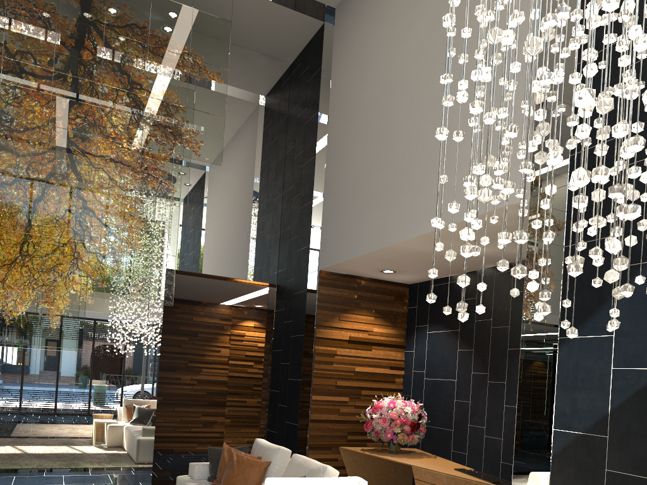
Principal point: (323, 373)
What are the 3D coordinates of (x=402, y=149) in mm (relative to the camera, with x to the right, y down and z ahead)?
(724, -2062, 5013)

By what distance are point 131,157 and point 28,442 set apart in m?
3.47

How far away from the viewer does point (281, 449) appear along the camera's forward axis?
4.93 metres

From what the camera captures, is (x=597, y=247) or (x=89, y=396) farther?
(x=89, y=396)

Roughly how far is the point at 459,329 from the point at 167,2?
193 inches

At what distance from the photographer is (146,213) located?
6013 millimetres

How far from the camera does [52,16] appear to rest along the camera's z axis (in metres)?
5.57

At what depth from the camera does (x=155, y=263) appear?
6.07m

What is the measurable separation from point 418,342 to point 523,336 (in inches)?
126

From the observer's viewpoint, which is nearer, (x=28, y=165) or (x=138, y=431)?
(x=28, y=165)

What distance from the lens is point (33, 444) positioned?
639cm

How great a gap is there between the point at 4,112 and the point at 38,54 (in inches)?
27.8

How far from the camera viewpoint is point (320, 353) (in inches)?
256

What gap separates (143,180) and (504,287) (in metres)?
4.04

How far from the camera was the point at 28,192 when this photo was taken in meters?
5.51

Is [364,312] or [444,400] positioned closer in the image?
[444,400]

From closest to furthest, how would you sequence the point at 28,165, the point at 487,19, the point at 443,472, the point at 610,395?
the point at 487,19 → the point at 610,395 → the point at 443,472 → the point at 28,165

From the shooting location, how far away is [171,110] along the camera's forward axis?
6.11 metres

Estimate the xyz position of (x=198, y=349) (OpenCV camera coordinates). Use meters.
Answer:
(-2.34, -0.44, 10.15)

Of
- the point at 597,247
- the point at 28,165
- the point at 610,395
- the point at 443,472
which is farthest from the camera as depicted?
the point at 28,165

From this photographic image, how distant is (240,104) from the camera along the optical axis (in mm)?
7406

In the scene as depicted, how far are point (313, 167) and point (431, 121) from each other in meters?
2.45

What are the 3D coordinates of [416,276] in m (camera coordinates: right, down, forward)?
(1.11, -1.15, 6.51)
